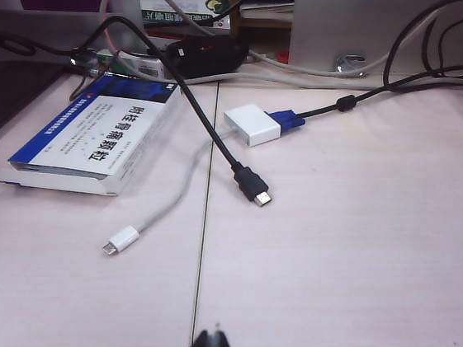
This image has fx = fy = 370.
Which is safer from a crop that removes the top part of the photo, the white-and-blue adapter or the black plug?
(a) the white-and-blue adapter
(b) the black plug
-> (b) the black plug
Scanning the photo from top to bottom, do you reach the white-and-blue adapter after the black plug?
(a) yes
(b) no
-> (b) no
